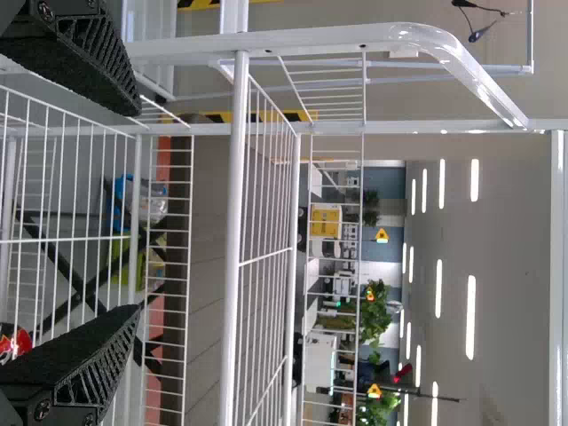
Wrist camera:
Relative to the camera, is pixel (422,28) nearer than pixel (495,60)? yes
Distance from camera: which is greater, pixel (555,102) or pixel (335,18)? pixel (335,18)
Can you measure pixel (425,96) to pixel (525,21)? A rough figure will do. about 0.5 meters
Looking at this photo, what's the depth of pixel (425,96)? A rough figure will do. about 1.5 meters
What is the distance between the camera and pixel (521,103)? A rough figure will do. about 1.4 meters
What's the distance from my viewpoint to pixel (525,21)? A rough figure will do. about 1.4 meters
